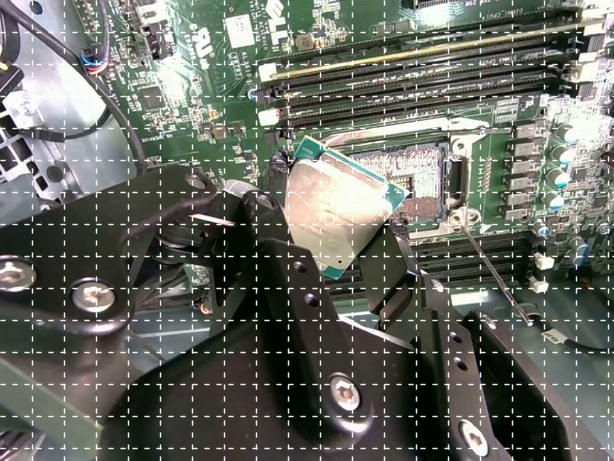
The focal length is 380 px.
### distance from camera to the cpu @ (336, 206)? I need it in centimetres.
14.2 centimetres

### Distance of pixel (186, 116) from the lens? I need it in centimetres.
20.1 centimetres

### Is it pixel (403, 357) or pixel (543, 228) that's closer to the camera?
Pixel (403, 357)

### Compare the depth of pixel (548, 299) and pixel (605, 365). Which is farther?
Pixel (548, 299)

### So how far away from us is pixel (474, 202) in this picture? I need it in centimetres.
22.7 centimetres

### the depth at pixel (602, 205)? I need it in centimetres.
22.6 centimetres

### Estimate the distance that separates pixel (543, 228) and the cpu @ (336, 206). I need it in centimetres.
15.8 centimetres

